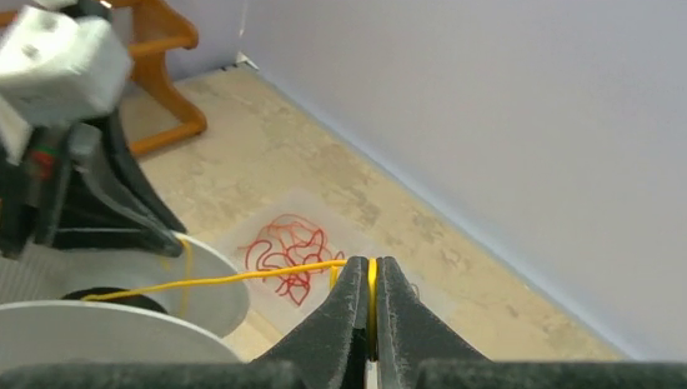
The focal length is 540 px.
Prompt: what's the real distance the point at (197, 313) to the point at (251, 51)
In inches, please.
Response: 32.0in

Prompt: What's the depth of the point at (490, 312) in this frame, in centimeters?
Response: 80.4cm

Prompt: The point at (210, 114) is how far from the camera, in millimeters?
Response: 973mm

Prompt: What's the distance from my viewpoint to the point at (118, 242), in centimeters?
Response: 35.2cm

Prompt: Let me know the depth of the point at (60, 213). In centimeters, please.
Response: 31.9cm

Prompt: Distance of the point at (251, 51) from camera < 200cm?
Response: Yes

